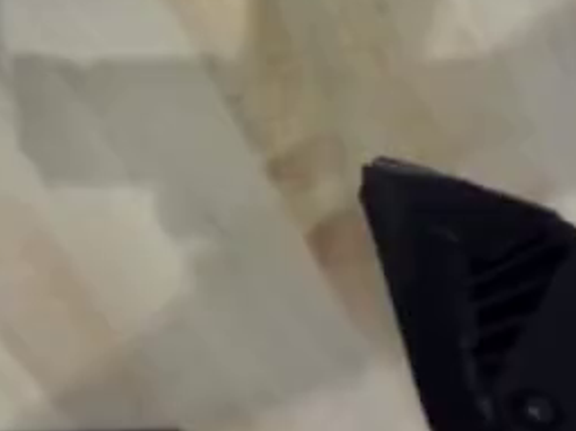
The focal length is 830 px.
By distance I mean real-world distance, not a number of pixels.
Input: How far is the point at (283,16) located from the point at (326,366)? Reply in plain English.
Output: The distance is about 15.4 centimeters.
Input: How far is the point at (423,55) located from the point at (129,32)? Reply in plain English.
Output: The distance is about 10.4 centimeters.
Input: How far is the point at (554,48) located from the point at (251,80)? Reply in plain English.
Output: The distance is about 10.5 centimeters.
